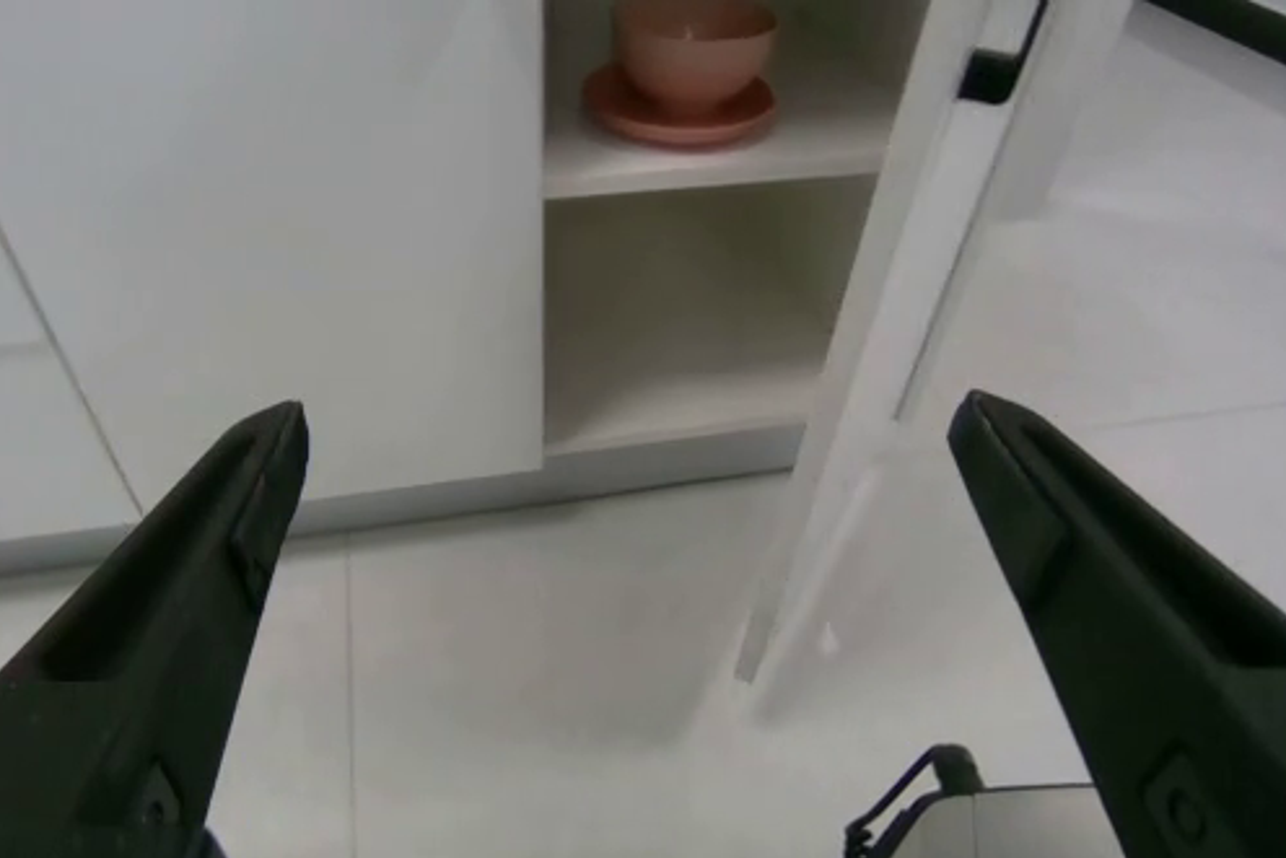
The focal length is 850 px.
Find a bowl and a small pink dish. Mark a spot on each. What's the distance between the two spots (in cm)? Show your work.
Bowl: at (690, 47), depth ≈ 68.6 cm
Small pink dish: at (633, 115), depth ≈ 71.7 cm
Difference across the image ≈ 6.1 cm
Depth difference = 71.7 - 68.6 = 3.1 cm
Distance = sqrt(difference across the image^2 + depth difference^2) = sqrt(6.1^2 + 3.1^2) = 6.8 cm
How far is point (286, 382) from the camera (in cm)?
72.0
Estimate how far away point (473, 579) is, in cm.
88.7
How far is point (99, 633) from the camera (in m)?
0.085
